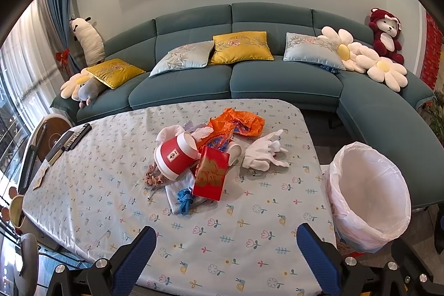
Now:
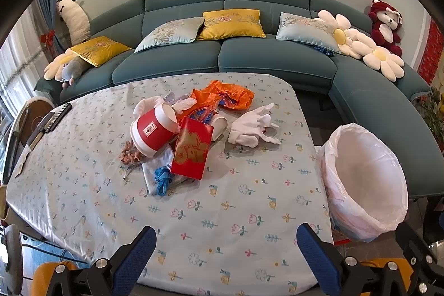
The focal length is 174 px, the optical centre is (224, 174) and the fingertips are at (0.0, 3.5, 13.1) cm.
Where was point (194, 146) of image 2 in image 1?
[212, 171]
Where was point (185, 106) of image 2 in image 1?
[203, 135]
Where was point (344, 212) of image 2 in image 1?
[347, 226]
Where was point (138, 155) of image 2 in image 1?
[161, 178]
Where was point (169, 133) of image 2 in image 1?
[190, 159]
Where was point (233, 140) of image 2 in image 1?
[247, 165]
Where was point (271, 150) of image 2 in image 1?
[281, 173]
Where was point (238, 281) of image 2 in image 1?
[251, 288]
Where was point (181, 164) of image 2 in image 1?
[202, 187]
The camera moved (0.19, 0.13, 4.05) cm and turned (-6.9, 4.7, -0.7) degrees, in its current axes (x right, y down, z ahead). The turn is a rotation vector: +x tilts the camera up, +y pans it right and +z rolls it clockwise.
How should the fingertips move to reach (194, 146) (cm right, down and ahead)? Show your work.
Same point in image 1: (212, 171)
Lens distortion: small
Corrected for the turn = (212, 171) rotated by (6.9, -4.7, 0.7) degrees = (198, 150)
Parallax in x = 198 - 194 = 4 px, too small to triangulate
Estimated depth ~ 26.8 cm
Right of the camera ~ -4.9 cm
Down from the camera ~ -4.5 cm
Offset = (right, down, depth) - fingertips = (-4.9, -4.5, 26.8) - (0.0, 3.5, 13.1) = (-4.9, -8.0, 13.7) cm
Would closing now pinch that exact spot? no
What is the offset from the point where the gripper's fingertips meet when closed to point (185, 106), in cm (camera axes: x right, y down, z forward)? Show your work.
Same point in image 1: (203, 135)
Lens distortion: small
Corrected for the turn = (203, 135) rotated by (6.9, -4.7, 0.7) degrees = (188, 111)
Parallax in y = 111 - 106 = 5 px, too small to triangulate
Estimated depth ~ 31.2 cm
Right of the camera ~ -7.6 cm
Down from the camera ~ -13.2 cm
Offset = (right, down, depth) - fingertips = (-7.6, -13.2, 31.2) - (0.0, 3.5, 13.1) = (-7.6, -16.7, 18.1) cm
Would closing now pinch that exact spot? no
